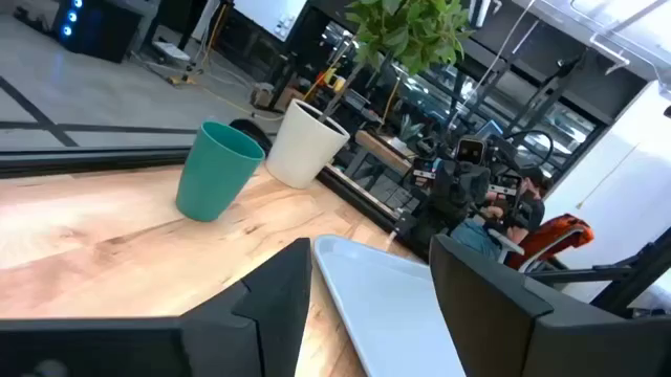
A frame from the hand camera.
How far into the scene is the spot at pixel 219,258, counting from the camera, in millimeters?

373mm

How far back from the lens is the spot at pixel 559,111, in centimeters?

429.0cm

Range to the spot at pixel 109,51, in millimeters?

3301mm

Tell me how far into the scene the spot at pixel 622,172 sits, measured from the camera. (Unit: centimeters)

404.1cm

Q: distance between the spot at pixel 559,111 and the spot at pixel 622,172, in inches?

40.3in

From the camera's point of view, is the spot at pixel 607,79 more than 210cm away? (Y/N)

Y

